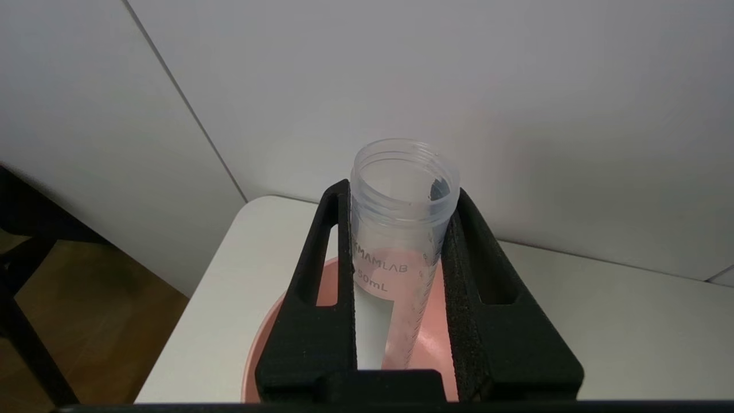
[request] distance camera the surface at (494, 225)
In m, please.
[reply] 0.298 metres
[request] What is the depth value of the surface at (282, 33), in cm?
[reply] 19.9 centimetres
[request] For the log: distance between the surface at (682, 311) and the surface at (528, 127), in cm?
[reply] 20.1 centimetres
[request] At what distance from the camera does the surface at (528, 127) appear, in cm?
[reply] 20.7 centimetres
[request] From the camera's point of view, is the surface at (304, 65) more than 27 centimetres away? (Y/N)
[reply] N
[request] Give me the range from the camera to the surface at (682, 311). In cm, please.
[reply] 27.3 centimetres
